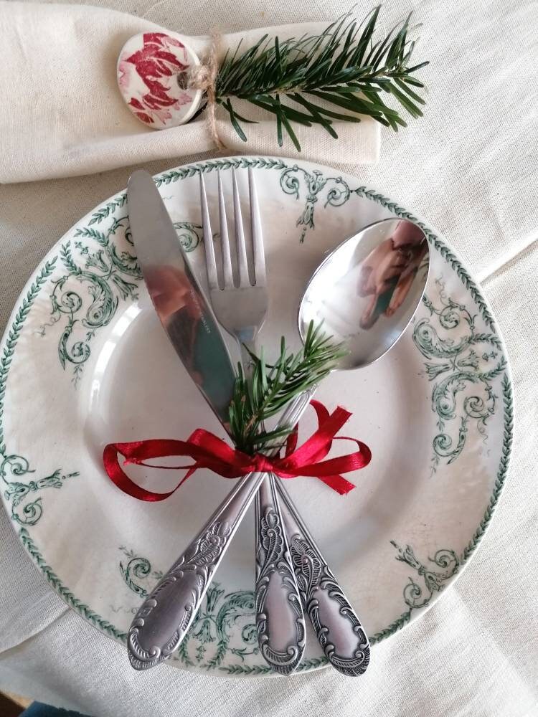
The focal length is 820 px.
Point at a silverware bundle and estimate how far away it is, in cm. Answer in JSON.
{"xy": [213, 377], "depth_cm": 33.9}
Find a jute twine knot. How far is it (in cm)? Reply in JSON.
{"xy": [207, 85], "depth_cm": 34.4}
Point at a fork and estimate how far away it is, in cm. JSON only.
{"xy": [247, 327], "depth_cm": 35.0}
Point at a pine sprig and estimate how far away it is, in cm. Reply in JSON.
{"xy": [324, 77], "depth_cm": 33.8}
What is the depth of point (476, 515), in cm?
33.7
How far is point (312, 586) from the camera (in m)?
0.325
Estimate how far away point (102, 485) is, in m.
0.345
